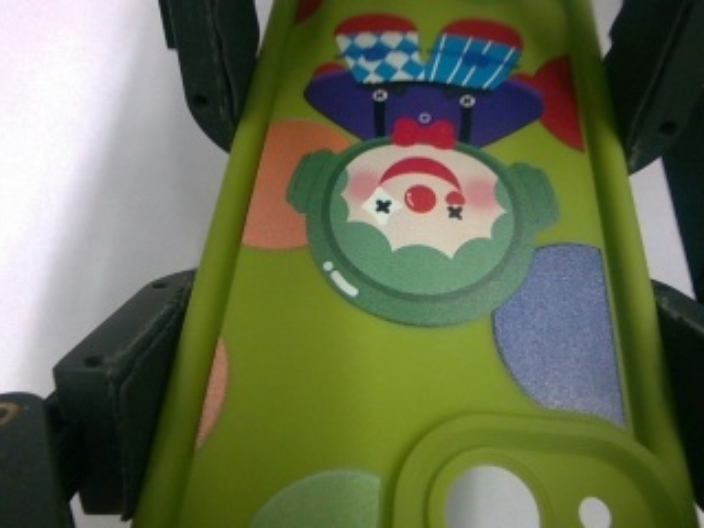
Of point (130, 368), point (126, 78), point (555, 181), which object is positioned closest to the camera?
point (130, 368)

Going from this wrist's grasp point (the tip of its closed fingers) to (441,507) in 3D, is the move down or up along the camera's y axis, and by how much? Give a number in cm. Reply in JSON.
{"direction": "down", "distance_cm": 2.3}

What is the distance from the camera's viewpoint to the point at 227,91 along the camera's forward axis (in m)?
0.085

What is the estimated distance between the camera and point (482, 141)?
8.5cm

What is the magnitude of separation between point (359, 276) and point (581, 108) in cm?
5.3

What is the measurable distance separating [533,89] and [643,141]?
0.022 meters

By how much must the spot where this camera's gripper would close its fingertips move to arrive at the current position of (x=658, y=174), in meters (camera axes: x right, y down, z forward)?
(0.104, -0.041, 0.063)

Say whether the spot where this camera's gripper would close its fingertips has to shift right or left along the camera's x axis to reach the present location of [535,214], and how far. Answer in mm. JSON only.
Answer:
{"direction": "right", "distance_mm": 19}

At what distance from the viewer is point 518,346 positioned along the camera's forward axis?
2.76 inches

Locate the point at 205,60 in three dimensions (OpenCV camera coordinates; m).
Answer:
(-0.026, -0.037, 0.086)

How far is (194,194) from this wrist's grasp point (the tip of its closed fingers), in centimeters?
9.4

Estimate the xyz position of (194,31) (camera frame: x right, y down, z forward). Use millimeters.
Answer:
(-27, -40, 83)

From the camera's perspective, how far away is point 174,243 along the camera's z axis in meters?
0.164

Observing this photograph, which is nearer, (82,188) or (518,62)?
(518,62)

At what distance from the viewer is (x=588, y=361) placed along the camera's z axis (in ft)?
0.226

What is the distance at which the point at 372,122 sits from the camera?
8.8 cm

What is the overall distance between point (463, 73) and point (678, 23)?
0.035 metres

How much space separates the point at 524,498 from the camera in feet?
0.450

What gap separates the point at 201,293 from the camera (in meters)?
0.074

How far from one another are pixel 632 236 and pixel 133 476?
0.265 ft

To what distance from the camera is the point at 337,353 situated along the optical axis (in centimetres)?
7.0

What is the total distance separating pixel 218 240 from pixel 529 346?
0.167 ft

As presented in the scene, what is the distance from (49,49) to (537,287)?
8.45 inches

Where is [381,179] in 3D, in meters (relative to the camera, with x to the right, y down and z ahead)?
(0.005, -0.015, 0.083)

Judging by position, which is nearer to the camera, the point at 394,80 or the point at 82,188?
the point at 394,80

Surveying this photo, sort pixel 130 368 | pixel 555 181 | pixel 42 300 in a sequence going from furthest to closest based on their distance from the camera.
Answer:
pixel 42 300 → pixel 555 181 → pixel 130 368
